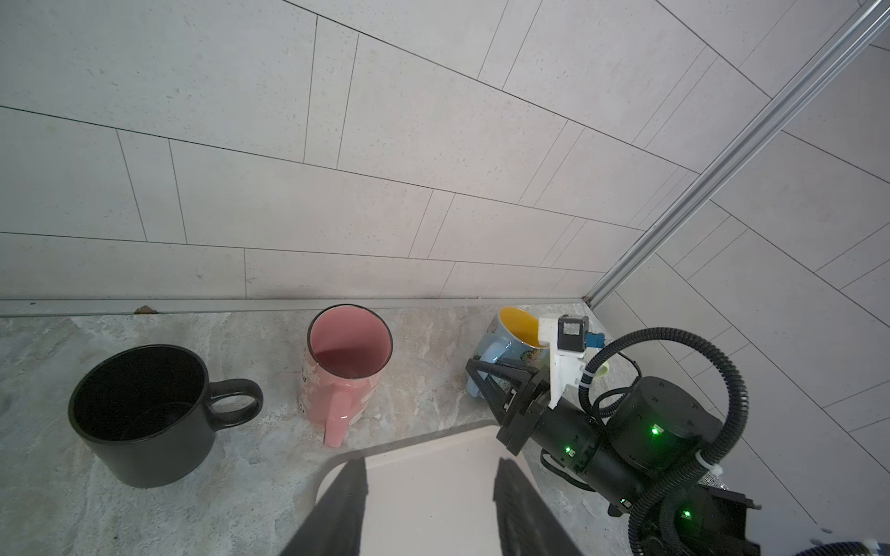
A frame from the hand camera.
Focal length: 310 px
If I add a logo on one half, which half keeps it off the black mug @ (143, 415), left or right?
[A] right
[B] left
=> [A]
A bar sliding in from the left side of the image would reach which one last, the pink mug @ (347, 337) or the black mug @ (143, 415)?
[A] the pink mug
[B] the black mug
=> [A]
